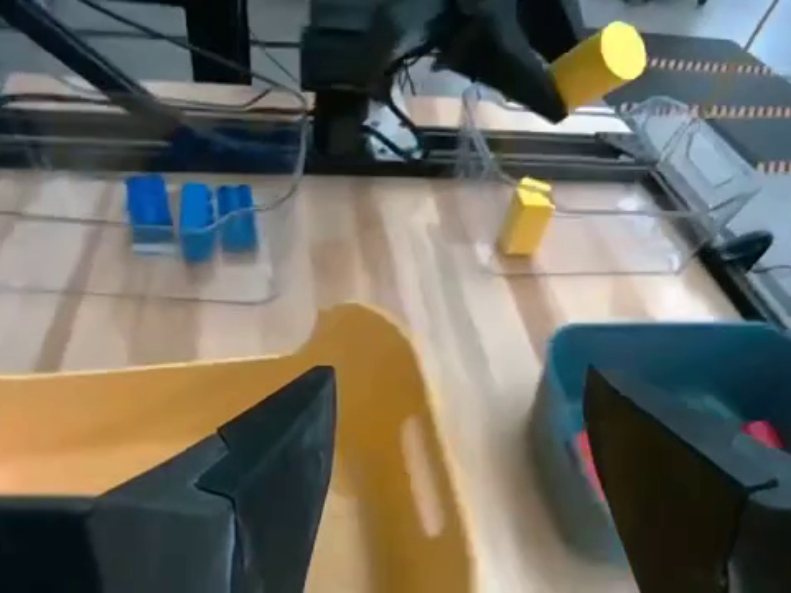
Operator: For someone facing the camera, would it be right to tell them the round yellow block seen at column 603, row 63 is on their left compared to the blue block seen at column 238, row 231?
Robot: yes
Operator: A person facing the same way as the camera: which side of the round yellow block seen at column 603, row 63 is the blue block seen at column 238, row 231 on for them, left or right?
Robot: left
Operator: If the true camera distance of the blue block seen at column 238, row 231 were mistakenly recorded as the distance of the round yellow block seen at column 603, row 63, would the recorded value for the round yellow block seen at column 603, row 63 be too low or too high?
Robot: too high
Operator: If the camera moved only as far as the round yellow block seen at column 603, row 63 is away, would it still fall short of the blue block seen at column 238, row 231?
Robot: yes
